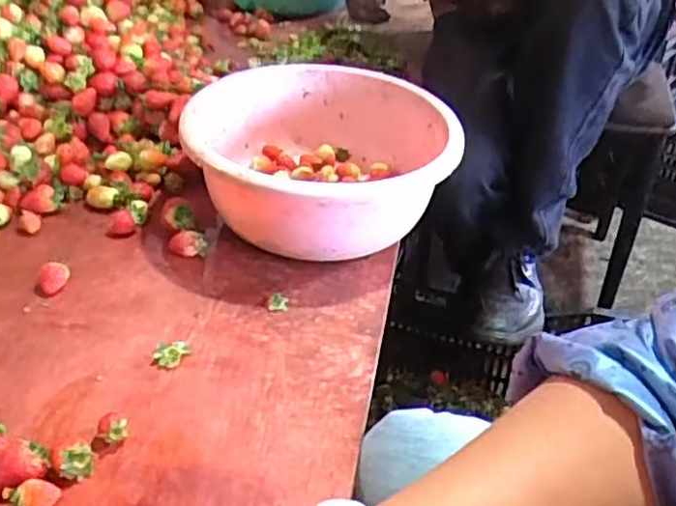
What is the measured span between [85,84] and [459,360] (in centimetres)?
66.7

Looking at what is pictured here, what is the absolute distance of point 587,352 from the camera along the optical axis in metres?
0.32

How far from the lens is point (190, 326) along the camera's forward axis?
577 mm

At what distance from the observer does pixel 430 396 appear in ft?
3.35

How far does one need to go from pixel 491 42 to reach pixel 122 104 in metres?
0.51

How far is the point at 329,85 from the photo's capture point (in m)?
0.77

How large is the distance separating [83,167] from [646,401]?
1.976 ft

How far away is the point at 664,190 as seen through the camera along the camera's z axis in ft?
4.92

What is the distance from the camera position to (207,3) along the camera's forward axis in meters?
1.27

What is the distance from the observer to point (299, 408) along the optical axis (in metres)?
0.51

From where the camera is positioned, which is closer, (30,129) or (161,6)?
(30,129)

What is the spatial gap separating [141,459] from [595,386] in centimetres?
30.3

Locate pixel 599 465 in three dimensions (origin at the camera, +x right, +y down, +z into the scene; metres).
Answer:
(0.109, 0.089, 0.291)

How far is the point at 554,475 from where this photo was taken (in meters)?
0.29

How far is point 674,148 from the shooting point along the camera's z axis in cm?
141.7

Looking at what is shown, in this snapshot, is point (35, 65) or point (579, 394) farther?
point (35, 65)

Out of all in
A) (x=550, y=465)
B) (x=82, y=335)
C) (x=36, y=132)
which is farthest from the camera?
(x=36, y=132)

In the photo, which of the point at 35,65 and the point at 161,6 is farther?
the point at 161,6

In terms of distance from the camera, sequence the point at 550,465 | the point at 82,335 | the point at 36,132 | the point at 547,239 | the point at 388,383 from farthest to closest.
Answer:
the point at 388,383, the point at 547,239, the point at 36,132, the point at 82,335, the point at 550,465

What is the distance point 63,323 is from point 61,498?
174 mm

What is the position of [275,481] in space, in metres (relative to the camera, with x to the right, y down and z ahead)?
(-0.041, 0.150, 0.457)

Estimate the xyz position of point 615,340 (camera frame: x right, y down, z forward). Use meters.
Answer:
(0.131, 0.041, 0.330)

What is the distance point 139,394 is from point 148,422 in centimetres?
2.8
